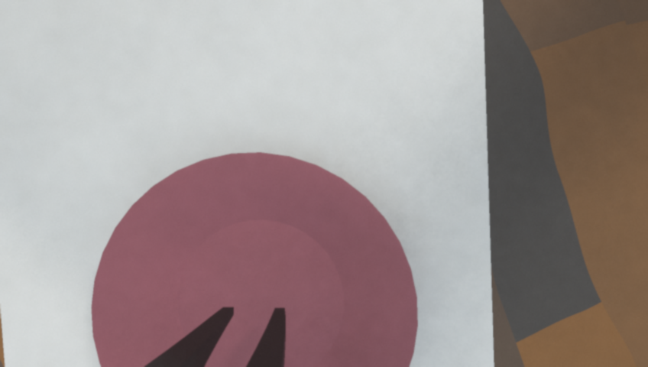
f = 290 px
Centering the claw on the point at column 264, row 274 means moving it 0 millimeters to the right and 11 millimeters up.
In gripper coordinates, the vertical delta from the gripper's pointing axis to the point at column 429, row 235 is 31 millimeters up.
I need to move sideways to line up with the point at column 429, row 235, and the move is 92 millimeters to the right.
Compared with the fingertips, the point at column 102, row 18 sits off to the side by 90 millimeters to the left.
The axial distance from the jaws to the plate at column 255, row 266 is 21 millimeters.
